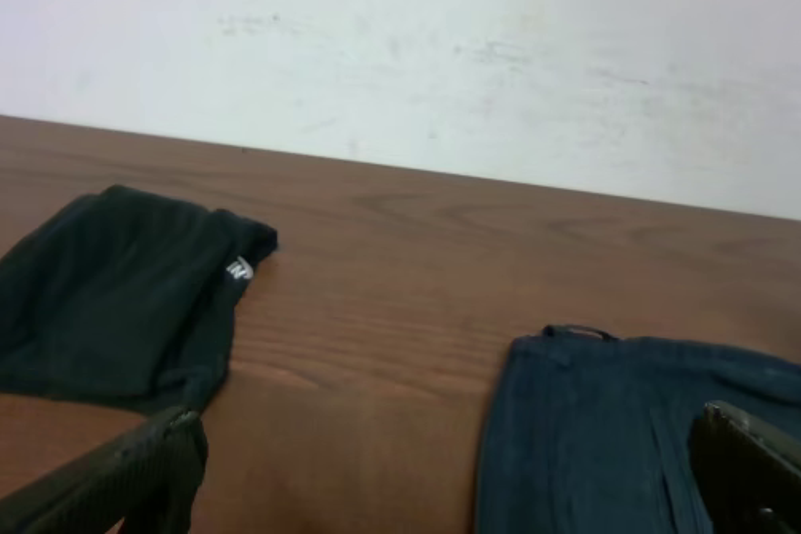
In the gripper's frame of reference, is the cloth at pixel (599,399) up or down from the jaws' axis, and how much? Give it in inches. 6.0 down
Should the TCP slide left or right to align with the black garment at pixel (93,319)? left
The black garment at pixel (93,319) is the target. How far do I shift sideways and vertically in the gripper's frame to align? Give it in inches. 8.3 left, 3.8 down
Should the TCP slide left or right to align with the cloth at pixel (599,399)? right
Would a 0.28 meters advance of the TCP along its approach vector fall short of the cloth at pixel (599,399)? no
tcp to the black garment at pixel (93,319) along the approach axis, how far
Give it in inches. 7.1
